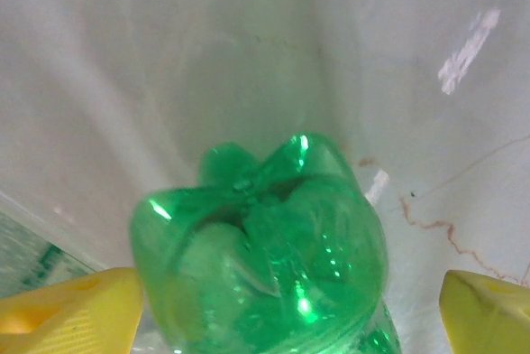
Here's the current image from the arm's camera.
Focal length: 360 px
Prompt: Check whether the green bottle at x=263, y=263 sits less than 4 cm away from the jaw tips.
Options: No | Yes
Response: Yes

